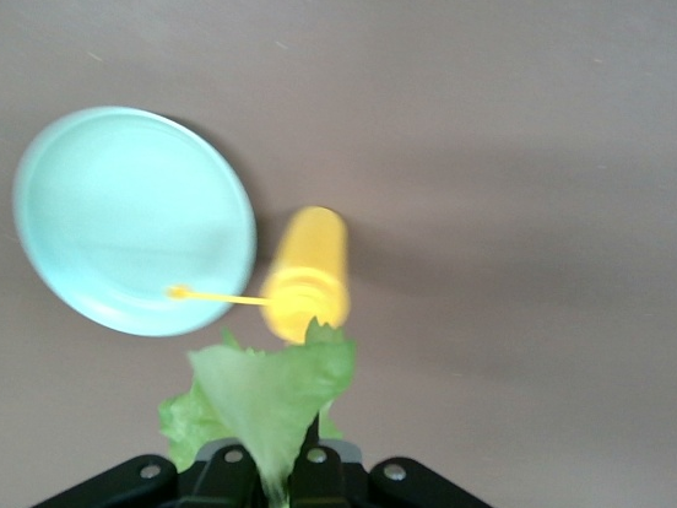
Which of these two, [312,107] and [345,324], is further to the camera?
[345,324]

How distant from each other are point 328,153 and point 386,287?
0.427 ft

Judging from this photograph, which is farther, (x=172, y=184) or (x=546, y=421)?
(x=546, y=421)

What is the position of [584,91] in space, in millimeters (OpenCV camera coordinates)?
(186, -123, 363)

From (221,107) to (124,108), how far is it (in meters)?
0.080

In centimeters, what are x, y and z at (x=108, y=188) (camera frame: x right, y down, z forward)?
(-19.5, -5.6, 39.3)

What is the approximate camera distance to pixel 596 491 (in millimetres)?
508

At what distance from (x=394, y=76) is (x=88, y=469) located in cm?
51.9

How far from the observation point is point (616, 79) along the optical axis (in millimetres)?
360

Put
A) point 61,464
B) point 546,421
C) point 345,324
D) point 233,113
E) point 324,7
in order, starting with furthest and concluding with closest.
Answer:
point 61,464
point 546,421
point 345,324
point 233,113
point 324,7

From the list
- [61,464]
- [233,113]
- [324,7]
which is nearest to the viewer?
[324,7]

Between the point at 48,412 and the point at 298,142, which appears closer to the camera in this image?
the point at 298,142

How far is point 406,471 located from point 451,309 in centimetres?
33.6

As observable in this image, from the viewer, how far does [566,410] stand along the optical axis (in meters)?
0.472

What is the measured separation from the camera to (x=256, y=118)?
0.377 meters

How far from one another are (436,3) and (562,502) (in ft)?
1.668

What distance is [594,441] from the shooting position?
48.4cm

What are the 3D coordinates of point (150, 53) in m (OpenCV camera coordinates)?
(-0.146, -0.156, 0.360)

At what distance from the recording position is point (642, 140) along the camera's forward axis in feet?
1.230

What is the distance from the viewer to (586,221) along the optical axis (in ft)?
1.308

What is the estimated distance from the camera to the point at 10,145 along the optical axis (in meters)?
0.388

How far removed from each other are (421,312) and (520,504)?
263 mm

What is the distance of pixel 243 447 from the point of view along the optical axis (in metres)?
0.122
